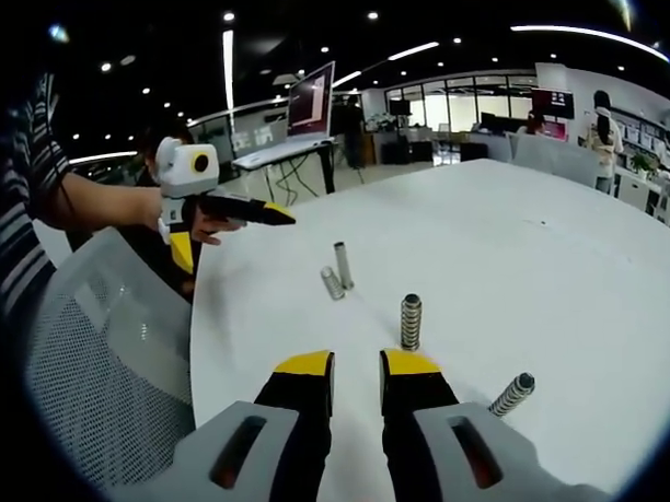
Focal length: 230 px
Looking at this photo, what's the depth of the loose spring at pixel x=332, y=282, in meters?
0.280 meters.
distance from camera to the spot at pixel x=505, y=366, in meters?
0.135 meters.
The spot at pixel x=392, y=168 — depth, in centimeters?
450.7 centimeters.
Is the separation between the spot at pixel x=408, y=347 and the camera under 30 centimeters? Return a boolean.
True
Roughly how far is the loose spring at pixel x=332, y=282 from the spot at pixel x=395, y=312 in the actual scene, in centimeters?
8.9 centimeters.
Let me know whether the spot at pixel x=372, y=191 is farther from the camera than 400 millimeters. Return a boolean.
True
